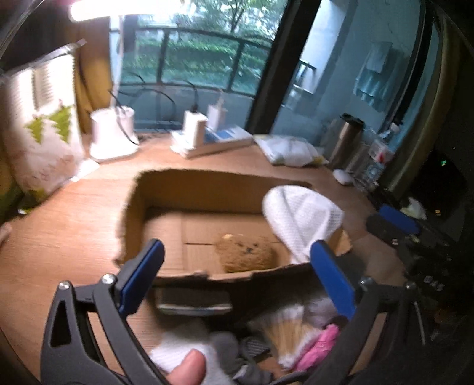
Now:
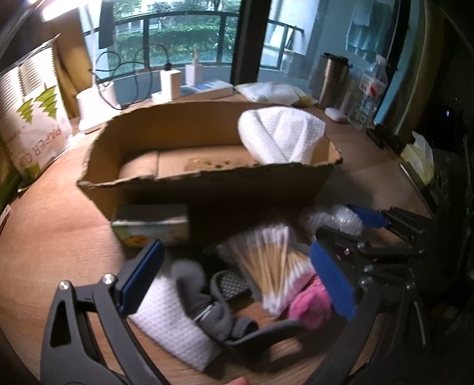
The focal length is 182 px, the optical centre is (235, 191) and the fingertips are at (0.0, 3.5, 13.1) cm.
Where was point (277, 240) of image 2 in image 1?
[293, 317]
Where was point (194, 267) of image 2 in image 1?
[230, 338]
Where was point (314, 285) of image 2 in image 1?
[316, 347]
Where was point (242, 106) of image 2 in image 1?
[270, 182]
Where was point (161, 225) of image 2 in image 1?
[207, 310]
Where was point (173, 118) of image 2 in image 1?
[202, 184]
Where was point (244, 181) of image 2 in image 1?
[276, 273]
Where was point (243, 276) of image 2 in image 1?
[266, 341]
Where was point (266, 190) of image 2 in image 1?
[287, 274]
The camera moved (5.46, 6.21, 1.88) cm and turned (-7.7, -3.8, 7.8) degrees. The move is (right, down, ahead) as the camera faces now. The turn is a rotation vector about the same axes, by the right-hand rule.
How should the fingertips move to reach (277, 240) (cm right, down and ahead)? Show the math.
In image 1: (293, 317)
Lens distortion: too large to triangulate
Depth by eye ≈ 14.4 cm
Right of the camera ≈ 3.4 cm
Down from the camera ≈ 4.1 cm
From the fingertips = (right, down, depth) − fingertips = (3.4, 4.1, 14.4) − (0.0, 3.5, 13.1) = (3.4, 0.6, 1.3) cm
Would the fingertips close on that exact spot? maybe
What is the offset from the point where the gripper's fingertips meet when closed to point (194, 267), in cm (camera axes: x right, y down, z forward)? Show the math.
In image 1: (230, 338)
Lens distortion: too large to triangulate
Depth by eye ≈ 13.1 cm
Right of the camera ≈ -3.2 cm
Down from the camera ≈ 6.0 cm
From the fingertips = (right, down, depth) − fingertips = (-3.2, 6.0, 13.1) − (0.0, 3.5, 13.1) = (-3.2, 2.5, 0.0) cm
Would the fingertips close on that exact spot? no
